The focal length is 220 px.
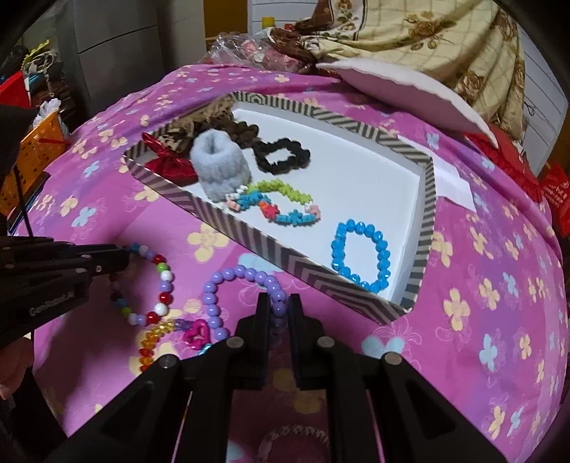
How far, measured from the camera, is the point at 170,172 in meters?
0.205

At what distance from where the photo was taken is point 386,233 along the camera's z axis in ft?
0.618

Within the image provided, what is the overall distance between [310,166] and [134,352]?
0.833 feet

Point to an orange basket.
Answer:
[36,142]

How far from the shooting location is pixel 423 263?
13.2 cm

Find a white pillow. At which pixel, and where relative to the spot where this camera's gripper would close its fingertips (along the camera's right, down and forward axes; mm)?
(410, 93), offset (275, -344, 171)

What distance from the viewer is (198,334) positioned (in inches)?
5.30

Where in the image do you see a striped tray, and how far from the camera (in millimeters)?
[285, 256], 145 millimeters

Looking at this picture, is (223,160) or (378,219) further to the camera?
(378,219)

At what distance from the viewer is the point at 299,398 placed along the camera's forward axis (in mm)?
115

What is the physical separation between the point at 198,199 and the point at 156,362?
0.124 meters

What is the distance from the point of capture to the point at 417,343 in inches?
5.17

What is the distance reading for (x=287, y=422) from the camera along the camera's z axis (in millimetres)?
106

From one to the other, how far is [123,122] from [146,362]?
1.708ft

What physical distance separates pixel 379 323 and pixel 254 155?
0.223 meters

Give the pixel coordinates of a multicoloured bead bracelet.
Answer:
(162,285)

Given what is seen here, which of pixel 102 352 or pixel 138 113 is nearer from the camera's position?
pixel 102 352

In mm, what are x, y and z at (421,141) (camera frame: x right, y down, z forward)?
(280, -196, 314)

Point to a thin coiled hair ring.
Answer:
(296, 442)

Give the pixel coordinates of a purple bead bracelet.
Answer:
[228,285]

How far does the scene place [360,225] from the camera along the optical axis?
0.182 meters

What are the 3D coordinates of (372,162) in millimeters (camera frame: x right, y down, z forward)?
(128, -107, 251)
